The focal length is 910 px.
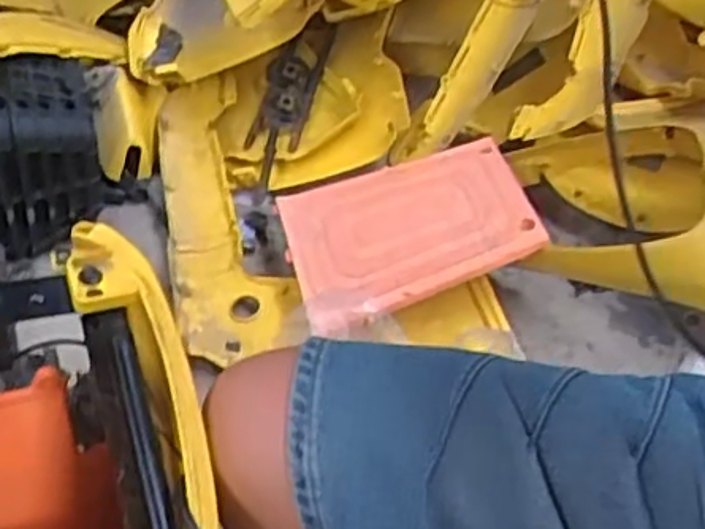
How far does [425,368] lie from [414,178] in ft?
2.450

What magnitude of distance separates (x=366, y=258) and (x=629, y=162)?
0.434 meters

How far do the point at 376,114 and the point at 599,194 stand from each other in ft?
1.185

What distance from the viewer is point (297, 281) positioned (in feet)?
4.128

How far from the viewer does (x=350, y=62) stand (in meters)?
1.537

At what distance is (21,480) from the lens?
2.221ft

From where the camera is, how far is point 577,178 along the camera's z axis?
1.341 meters

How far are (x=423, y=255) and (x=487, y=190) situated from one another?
13.1cm

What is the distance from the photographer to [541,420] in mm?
521

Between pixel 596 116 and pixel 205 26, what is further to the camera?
pixel 205 26

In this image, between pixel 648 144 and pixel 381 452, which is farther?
pixel 648 144

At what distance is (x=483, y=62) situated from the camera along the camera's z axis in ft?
4.654

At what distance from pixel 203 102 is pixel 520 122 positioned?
0.525 metres

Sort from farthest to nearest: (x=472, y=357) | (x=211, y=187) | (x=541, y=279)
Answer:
(x=211, y=187)
(x=541, y=279)
(x=472, y=357)

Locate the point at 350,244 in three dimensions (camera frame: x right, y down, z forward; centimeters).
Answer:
(-0.2, -2.7, 123.0)

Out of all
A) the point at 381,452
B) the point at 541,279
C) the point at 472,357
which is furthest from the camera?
the point at 541,279

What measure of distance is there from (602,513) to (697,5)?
4.147 feet

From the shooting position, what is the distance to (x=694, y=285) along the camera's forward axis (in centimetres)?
114.9

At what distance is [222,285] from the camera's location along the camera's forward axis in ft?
4.245

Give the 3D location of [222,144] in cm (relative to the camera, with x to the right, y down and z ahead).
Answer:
(-21.7, -20.0, 151.9)

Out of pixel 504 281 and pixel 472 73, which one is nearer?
pixel 504 281

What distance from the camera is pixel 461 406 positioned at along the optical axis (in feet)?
1.741

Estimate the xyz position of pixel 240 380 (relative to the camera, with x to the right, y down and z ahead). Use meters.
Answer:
(-0.072, 0.074, 0.581)
